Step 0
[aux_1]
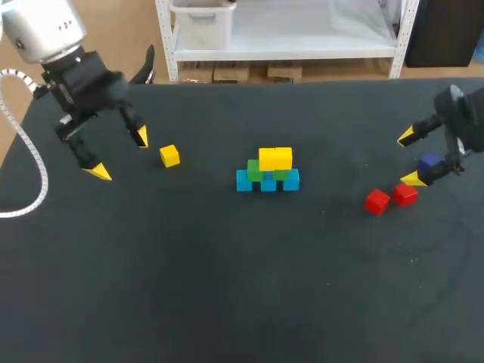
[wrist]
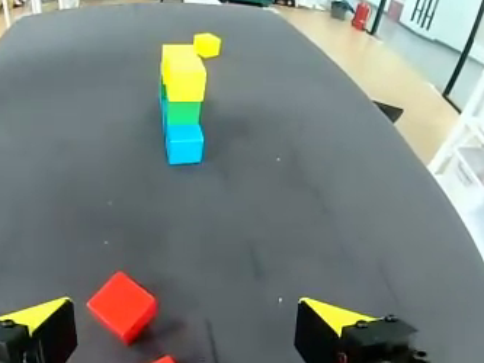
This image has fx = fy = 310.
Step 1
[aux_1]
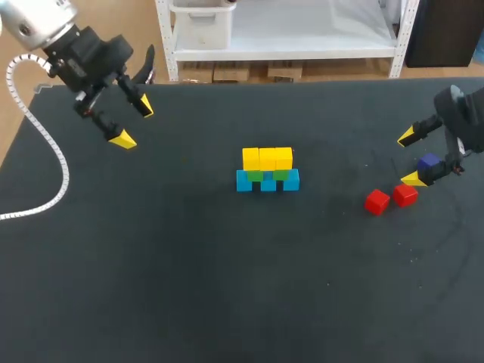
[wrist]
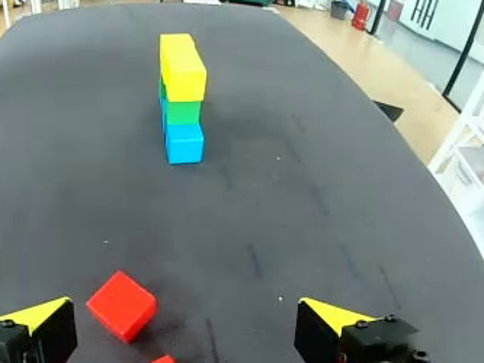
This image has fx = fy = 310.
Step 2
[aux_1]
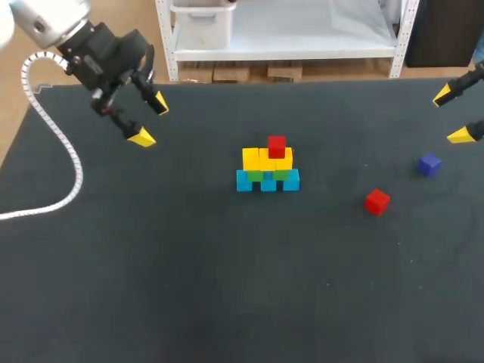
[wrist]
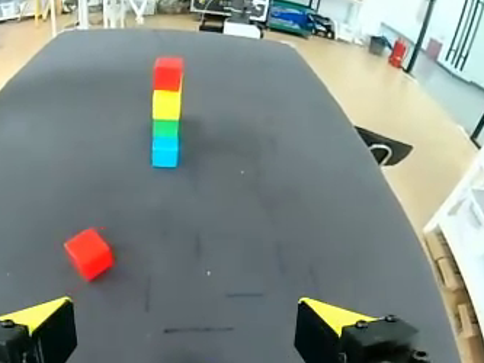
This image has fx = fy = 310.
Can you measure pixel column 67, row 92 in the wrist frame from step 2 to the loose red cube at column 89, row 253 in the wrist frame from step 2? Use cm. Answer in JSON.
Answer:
{"result_cm": 36.6}
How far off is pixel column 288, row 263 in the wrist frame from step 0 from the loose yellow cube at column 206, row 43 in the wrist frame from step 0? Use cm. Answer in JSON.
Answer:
{"result_cm": 36.6}
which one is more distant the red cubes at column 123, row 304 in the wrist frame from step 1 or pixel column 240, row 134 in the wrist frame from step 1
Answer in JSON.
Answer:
{"result": "pixel column 240, row 134 in the wrist frame from step 1"}
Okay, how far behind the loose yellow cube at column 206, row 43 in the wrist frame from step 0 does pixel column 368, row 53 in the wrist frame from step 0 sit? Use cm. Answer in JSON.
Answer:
{"result_cm": 282.7}
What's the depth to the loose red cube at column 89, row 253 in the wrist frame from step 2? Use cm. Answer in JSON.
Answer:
{"result_cm": 22.9}
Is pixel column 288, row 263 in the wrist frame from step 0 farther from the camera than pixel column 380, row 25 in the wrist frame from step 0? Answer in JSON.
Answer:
{"result": false}
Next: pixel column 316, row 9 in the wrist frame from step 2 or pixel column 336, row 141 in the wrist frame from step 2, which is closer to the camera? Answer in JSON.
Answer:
{"result": "pixel column 336, row 141 in the wrist frame from step 2"}
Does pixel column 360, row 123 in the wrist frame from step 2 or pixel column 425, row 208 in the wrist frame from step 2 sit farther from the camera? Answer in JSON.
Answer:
{"result": "pixel column 360, row 123 in the wrist frame from step 2"}
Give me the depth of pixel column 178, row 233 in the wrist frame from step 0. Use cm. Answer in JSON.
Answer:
{"result_cm": 23.3}
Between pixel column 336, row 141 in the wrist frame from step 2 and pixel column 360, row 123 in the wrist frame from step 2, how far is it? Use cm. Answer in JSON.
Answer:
{"result_cm": 205.8}
